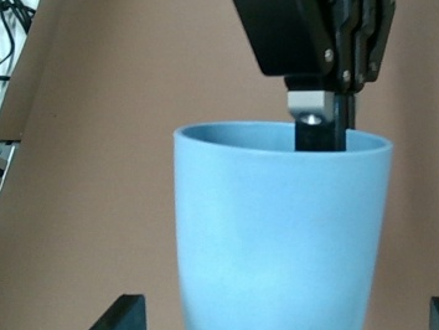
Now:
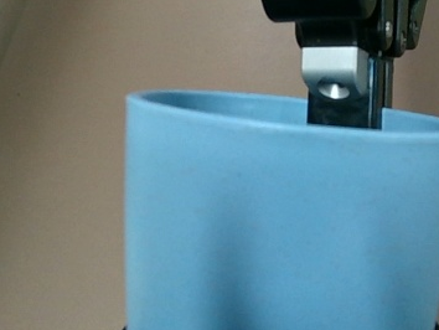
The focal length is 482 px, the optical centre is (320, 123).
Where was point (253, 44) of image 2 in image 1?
hidden
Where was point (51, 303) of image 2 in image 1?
[99, 301]
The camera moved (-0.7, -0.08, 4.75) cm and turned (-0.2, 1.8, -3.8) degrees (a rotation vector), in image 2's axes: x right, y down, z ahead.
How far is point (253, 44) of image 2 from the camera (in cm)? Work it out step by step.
In image 1: hidden, so can't triangulate
Depth ≈ 60.3 cm
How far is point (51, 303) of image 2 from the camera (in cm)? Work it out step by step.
In image 1: (99, 301)
Lens distortion: small
Without the rotation = (99, 301) rotated by (0.2, -1.8, 3.8) degrees = (69, 286)
Shift in x = 69 - 51 = 18 px
Pixels from centre = 69 - 320 = -251 px
Depth = (focal length × move right - pixels from centre × move ahead) / shift = (482 × (-0.7) - (-251) × 4.75) / 18 = (-337.4 - (-1192.25)) / 18 = 854.85 / 18 = 47.5 cm
